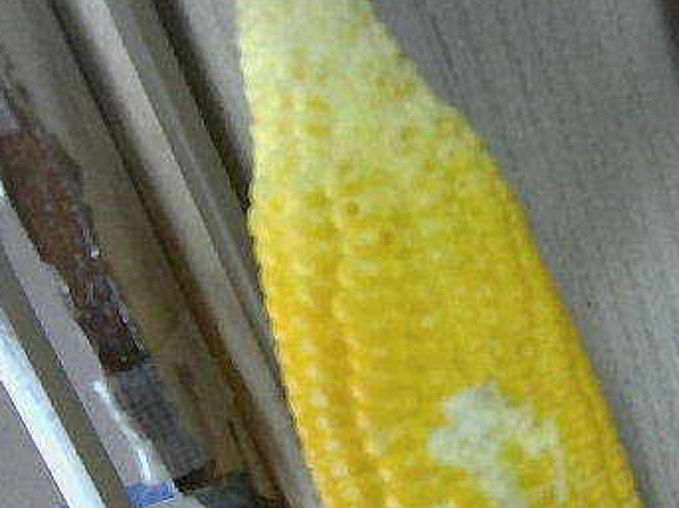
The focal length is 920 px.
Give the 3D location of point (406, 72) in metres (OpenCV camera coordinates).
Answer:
(0.010, -0.028, 0.143)

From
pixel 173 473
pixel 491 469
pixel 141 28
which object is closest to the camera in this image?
pixel 491 469

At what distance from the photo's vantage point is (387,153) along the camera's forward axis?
0.137 metres

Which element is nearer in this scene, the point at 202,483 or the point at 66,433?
the point at 202,483

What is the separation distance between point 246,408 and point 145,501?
203 mm

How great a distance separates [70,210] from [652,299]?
139 mm

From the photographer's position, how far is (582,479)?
0.133 m

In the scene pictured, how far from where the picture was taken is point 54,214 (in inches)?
5.87

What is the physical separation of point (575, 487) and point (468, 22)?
11.7 centimetres

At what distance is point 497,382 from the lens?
13.3cm

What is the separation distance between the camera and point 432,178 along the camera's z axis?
0.137 meters

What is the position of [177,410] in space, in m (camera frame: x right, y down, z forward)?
(-0.027, 0.026, 0.157)

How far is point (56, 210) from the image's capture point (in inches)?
5.87

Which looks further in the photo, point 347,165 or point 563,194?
point 563,194

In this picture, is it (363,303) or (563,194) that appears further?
(563,194)

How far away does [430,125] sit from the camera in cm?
14.0

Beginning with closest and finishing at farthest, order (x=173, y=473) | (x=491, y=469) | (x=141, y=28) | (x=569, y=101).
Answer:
(x=491, y=469) → (x=173, y=473) → (x=141, y=28) → (x=569, y=101)

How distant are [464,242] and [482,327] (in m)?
0.013

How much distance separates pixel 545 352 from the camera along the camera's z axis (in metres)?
0.136

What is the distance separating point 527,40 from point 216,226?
0.270ft

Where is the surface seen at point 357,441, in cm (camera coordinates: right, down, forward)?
(0.3, 2.8, 13.6)

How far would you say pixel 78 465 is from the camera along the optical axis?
202 mm

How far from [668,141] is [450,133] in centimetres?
9.4
